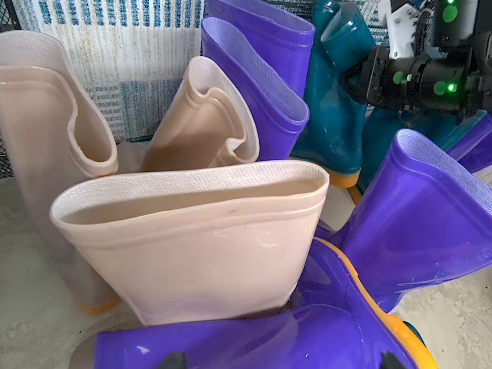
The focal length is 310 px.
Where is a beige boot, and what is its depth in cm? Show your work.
Pixel: (196, 241)
Opposite edges: (83, 254), (313, 234)
Apparent size = √((313 − 83)² + (254 − 234)²) = 231 px
Actual size ≈ 14.7 cm
Distance = focal length × actual size ÷ apparent size = 310 × 14.7 ÷ 231 = 19.7 cm
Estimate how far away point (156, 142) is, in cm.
33.3
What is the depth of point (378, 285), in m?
0.42
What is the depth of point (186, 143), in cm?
33.9
